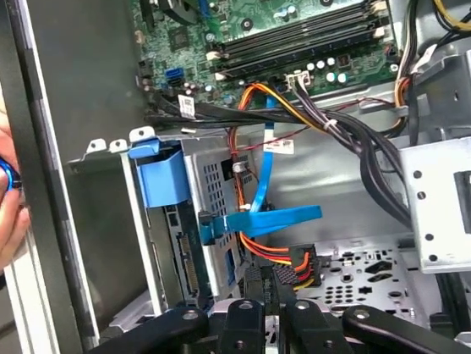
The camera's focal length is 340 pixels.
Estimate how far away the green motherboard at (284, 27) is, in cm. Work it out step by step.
Physical span ≈ 24.7 cm
Endpoints: (136, 27), (390, 27)
Span in the image = 390 - 136 = 254 px
Distance = focal length · physical span / span in the image = 340 · 24.7 / 254 = 33.1 cm
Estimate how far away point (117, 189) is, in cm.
28.2
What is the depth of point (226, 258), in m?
0.23
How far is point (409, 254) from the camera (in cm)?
27.0
